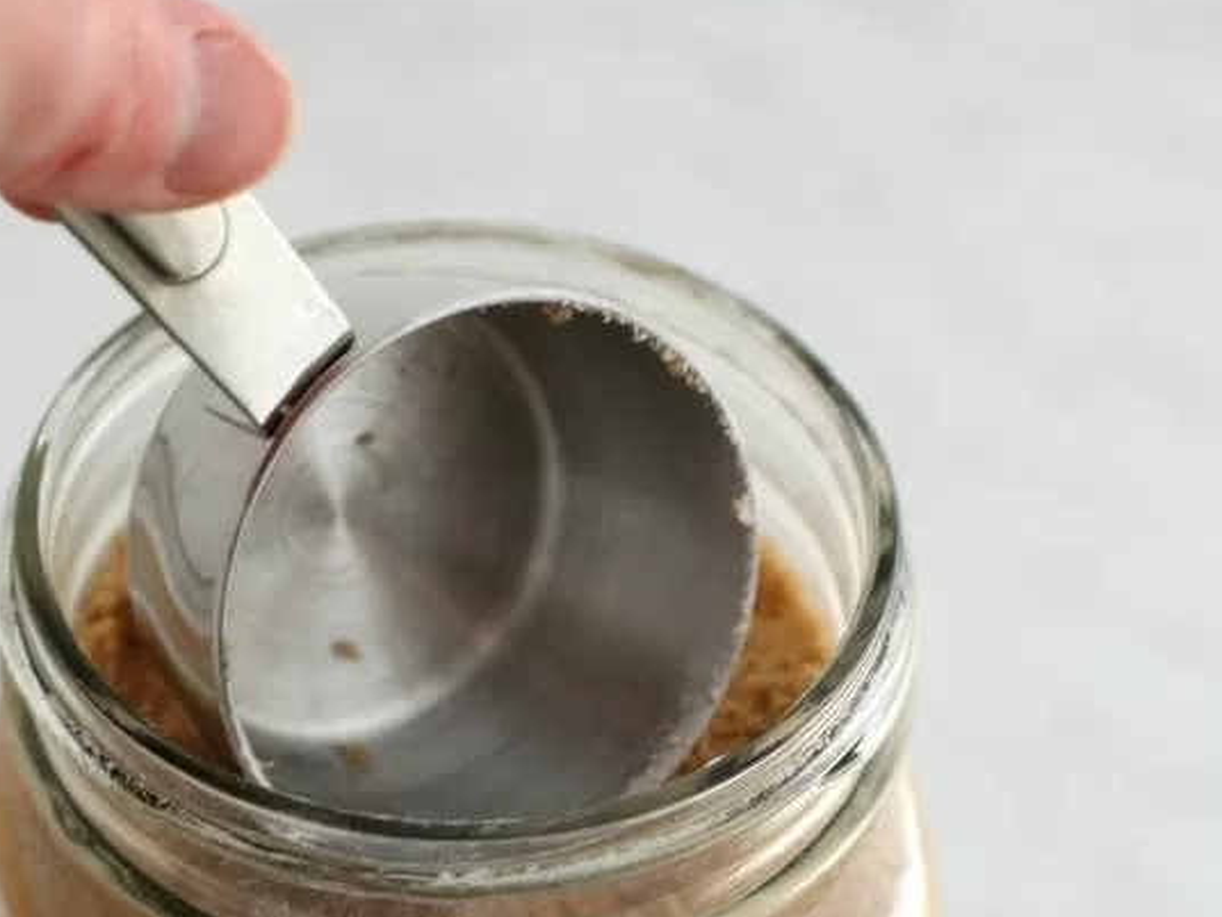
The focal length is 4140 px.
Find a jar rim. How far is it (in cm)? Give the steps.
Pixel: (479, 845)
Edges: (7, 646), (903, 660)
Apparent span = √((903 − 7)² + (660 − 646)²) = 896 px
Actual span ≈ 8.1 cm
Distance from the camera = focal length × actual span ÷ apparent span = 4140 × 8.1 ÷ 896 = 37.4 cm
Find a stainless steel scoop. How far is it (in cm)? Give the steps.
Pixel: (427, 528)
Edges: (71, 226), (707, 712)
Apparent span = √((707 − 71)² + (712 − 226)²) = 800 px
Actual span ≈ 7.9 cm
Distance from the camera = focal length × actual span ÷ apparent span = 4140 × 7.9 ÷ 800 = 40.9 cm
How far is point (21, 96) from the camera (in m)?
0.324
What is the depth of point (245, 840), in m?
0.369
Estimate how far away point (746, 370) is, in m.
0.429
